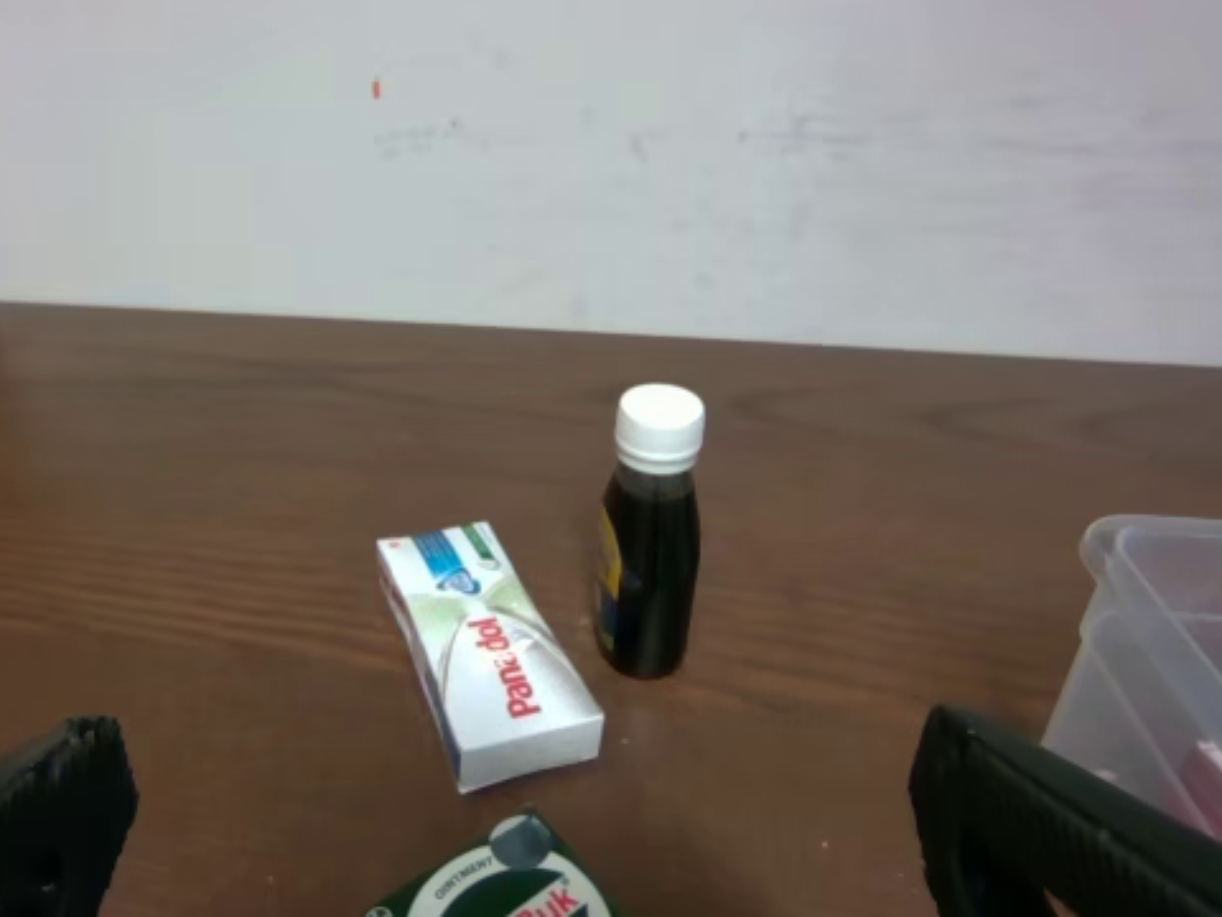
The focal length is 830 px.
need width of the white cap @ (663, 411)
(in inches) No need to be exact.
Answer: 1in
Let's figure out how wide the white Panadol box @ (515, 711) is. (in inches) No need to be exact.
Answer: 2in
